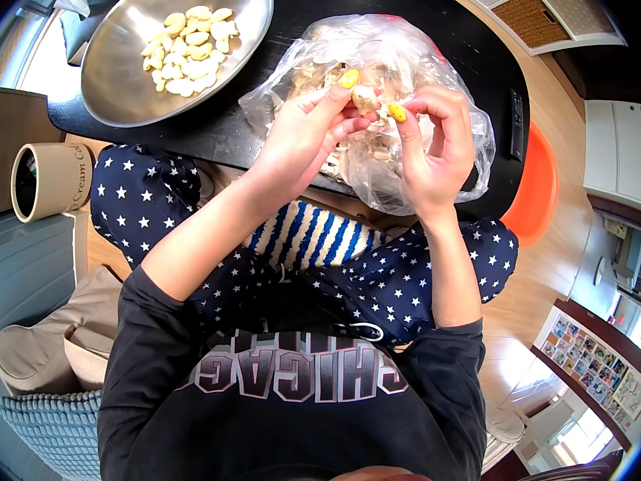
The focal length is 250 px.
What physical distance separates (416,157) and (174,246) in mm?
232

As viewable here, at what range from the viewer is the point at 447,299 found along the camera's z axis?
10.64 inches

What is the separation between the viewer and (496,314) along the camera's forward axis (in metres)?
1.058

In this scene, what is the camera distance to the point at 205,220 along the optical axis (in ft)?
0.662

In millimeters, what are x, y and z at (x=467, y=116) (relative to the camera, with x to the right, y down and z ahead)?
(108, -92, 140)

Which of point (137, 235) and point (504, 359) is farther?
point (504, 359)

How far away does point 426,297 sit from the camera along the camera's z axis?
33.8 cm

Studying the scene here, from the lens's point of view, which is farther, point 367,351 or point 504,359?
point 504,359

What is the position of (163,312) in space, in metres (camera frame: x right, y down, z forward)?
(-0.174, 0.078, 0.224)

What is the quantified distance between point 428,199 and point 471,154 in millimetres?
55

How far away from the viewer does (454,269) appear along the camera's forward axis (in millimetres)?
241

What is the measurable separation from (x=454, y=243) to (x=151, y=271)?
0.318 meters

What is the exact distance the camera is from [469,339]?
26.4 centimetres

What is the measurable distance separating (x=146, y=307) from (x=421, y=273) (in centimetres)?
37.5

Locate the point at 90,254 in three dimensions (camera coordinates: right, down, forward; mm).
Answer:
(-904, 43, 652)

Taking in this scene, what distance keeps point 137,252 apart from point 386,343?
0.414 meters

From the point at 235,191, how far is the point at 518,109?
20.74 inches

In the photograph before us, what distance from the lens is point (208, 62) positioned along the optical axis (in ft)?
0.778

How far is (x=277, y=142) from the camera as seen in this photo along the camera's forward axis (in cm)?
18.0

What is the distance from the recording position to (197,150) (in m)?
0.276
